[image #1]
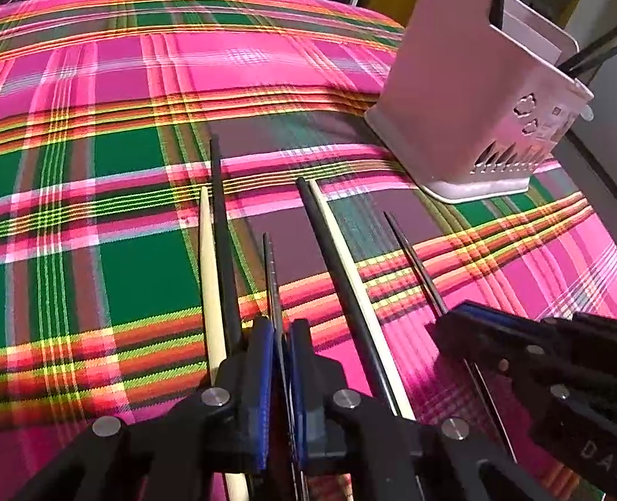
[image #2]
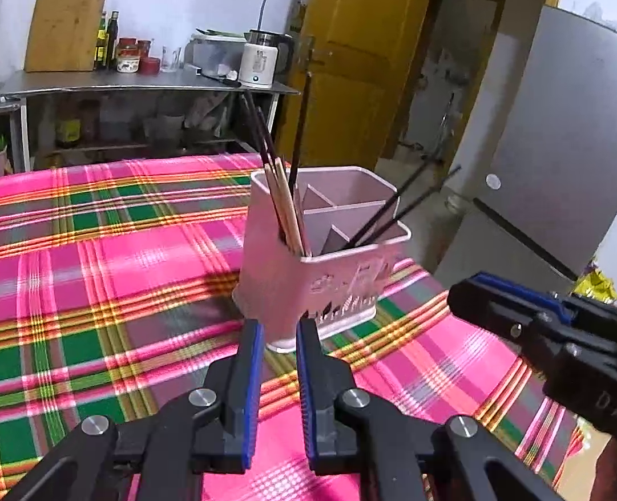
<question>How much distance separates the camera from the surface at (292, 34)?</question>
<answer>1674 millimeters</answer>
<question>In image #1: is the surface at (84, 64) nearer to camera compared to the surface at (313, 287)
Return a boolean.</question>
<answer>false</answer>
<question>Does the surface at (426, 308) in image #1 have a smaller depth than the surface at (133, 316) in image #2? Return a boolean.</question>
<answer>true</answer>
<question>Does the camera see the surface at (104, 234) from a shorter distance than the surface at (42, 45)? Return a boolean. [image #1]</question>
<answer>true</answer>
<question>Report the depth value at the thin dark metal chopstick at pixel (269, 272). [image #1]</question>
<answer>143 millimeters</answer>
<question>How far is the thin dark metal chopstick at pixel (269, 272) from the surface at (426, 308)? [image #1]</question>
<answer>75 millimeters</answer>
